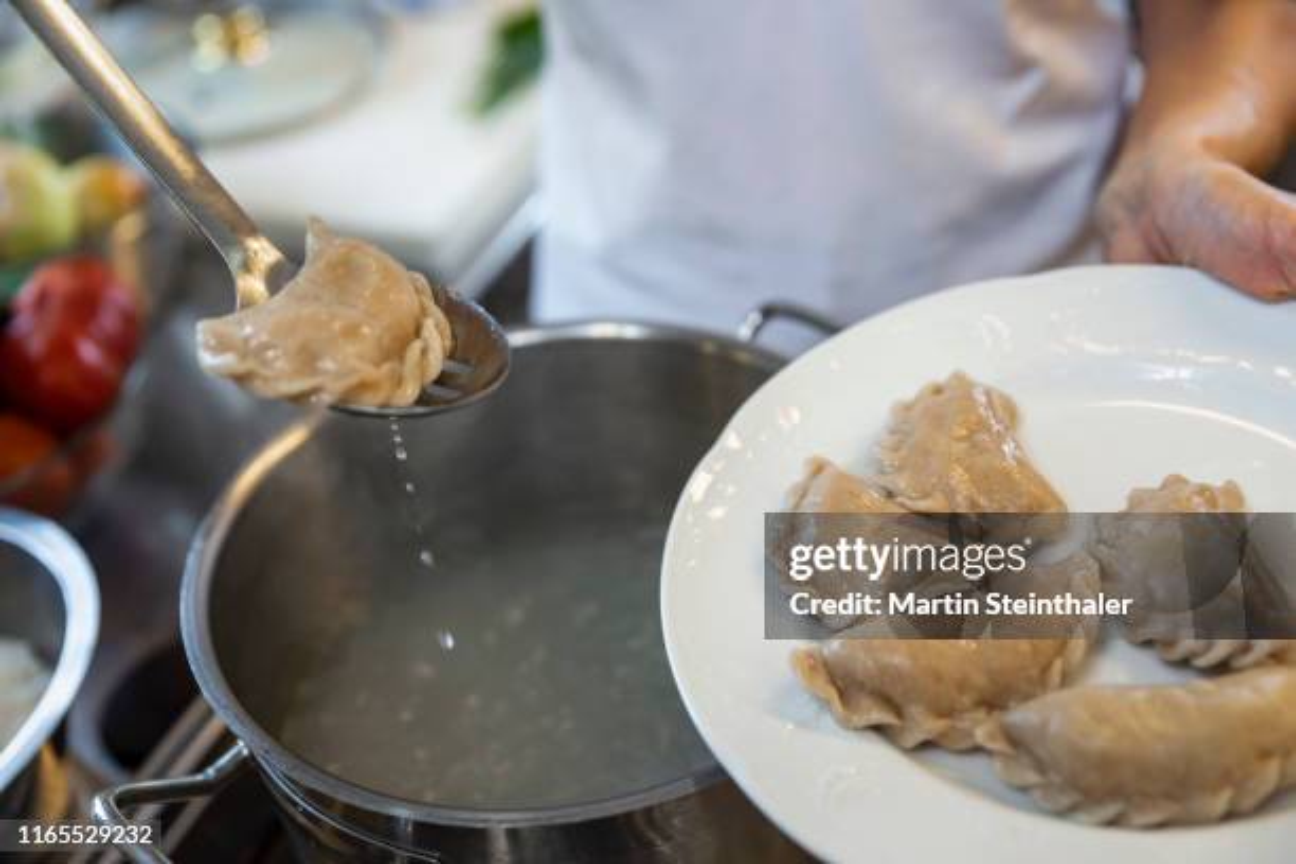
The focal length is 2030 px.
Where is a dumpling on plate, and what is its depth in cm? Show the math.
Position in the image: (941, 674)
Edge pixels: (816, 695), (1087, 644)
Apparent size = √((1087 - 816)² + (695 - 644)²) = 276 px
True size ≈ 9.1 cm
Depth = focal length · true size / apparent size = 2030 · 9.1 / 276 = 66.9 cm
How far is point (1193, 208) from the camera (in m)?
0.771
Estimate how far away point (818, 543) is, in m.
0.701
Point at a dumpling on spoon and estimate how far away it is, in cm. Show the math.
Position in the image: (335, 331)
Edge pixels: (200, 348), (445, 318)
Apparent size = √((445 - 200)² + (348 - 318)²) = 247 px
True size ≈ 8.8 cm
Depth = focal length · true size / apparent size = 2030 · 8.8 / 247 = 72.3 cm
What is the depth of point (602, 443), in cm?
92.3
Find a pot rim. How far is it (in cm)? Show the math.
Position in the image: (320, 778)
Edge pixels: (240, 740), (765, 350)
Apparent size = √((765 - 240)² + (740 - 350)²) = 654 px
True size ≈ 23.4 cm
Depth = focal length · true size / apparent size = 2030 · 23.4 / 654 = 72.6 cm
